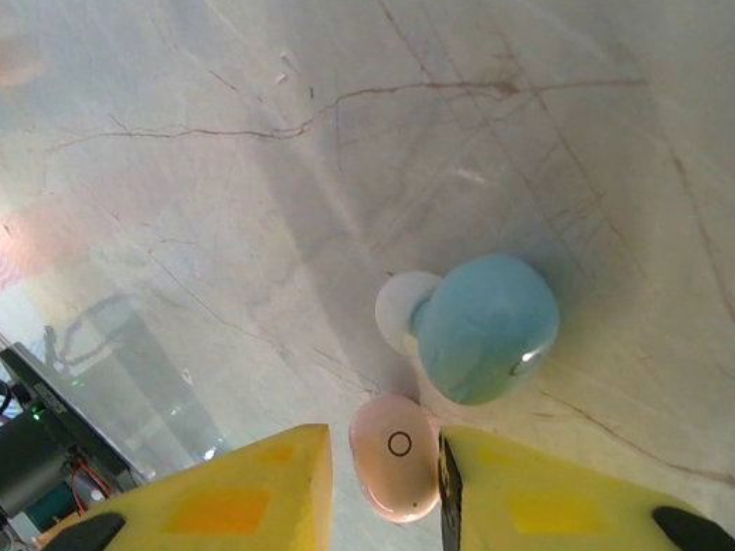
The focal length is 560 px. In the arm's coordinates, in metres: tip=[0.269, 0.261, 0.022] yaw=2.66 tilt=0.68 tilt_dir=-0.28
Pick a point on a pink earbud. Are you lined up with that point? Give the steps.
Pink earbud: at (397, 459)
Spot straight below the gripper: (400, 436)
Error right in the image ≈ 0.001 m
Error up in the image ≈ -0.003 m
Image right, in the arm's axes = (cos(yaw), sin(yaw)) = (cos(2.66), sin(2.66)) = (-0.886, 0.463)
Image up, in the arm's axes = (-sin(yaw), cos(yaw)) = (-0.463, -0.886)
Move = error right * image right + error up * image up = 0.001 * (-0.886, 0.463) + (-0.003) * (-0.463, -0.886) = (0.001, 0.003) m
Goal = tip + move = (0.269, 0.261) + (0.001, 0.003) = (0.270, 0.264) m
Distance to move = sqrt(0.001^2 + 0.003^2) = 0.003 m
Lined up (within 0.02 m)? 0.003 < 0.02, so yes
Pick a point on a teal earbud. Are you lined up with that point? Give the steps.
Teal earbud: at (483, 329)
Spot straight below the gripper: (400, 436)
Error right in the image ≈ 0.015 m
Error up in the image ≈ 0.036 m
Image right, in the arm's axes = (cos(yaw), sin(yaw)) = (cos(2.66), sin(2.66)) = (-0.886, 0.463)
Image up, in the arm's axes = (-sin(yaw), cos(yaw)) = (-0.463, -0.886)
Move = error right * image right + error up * image up = 0.015 * (-0.886, 0.463) + 0.036 * (-0.463, -0.886) = (-0.030, -0.025) m
Goal = tip + move = (0.269, 0.261) + (-0.030, -0.025) = (0.239, 0.236) m
Distance to move = sqrt((-0.030)^2 + (-0.025)^2) = 0.039 m
Lined up (within 0.02 m)? 0.039 >= 0.02, so no
